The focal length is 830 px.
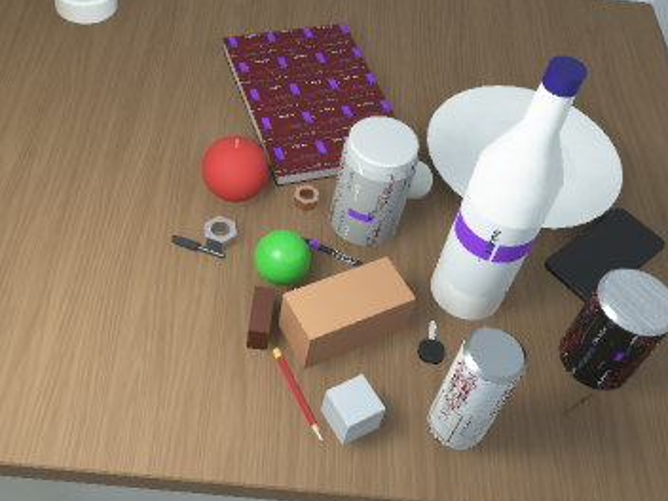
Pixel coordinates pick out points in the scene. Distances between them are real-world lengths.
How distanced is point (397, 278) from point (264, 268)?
0.432ft

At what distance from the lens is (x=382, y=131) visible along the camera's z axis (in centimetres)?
83.1

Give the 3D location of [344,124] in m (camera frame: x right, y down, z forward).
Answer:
(0.012, -0.152, 0.993)

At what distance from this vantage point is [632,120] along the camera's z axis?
1.095 m

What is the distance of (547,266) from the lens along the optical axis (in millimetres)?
915

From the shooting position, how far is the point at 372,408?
741 millimetres

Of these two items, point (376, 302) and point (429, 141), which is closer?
point (376, 302)

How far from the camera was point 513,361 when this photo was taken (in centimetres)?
67.9

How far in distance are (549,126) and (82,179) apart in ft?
1.665

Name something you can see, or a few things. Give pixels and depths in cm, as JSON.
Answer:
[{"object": "book", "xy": [304, 95], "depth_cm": 101.4}, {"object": "jar", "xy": [374, 181], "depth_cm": 81.7}, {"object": "bottle", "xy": [507, 200], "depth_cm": 72.2}, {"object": "can", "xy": [617, 329], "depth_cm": 75.6}]

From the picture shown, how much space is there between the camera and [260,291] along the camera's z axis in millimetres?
810

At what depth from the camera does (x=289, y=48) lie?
106.6 centimetres

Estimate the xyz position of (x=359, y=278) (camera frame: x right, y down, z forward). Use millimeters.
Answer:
(25, 26, 808)

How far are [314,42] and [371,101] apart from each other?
4.97 inches

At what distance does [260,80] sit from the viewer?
1.021 m

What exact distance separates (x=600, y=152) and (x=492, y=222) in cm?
34.8
